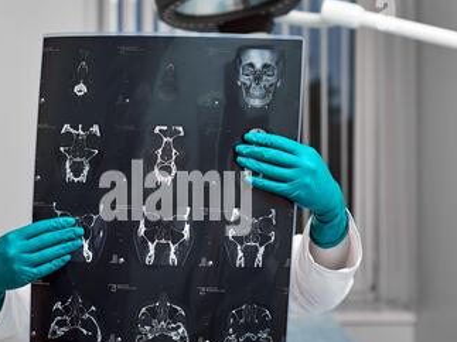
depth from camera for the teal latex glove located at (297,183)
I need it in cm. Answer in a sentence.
Along the camera's viewing axis, the teal latex glove located at (297,183) is 142.3 cm out.
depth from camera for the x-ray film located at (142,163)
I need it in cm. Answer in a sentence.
Along the camera's viewing axis, the x-ray film located at (142,163) is 140.4 cm out.
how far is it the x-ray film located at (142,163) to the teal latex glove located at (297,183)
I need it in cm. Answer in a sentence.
Taking depth into account, the x-ray film located at (142,163) and the teal latex glove located at (297,183) are 20.4 cm apart.
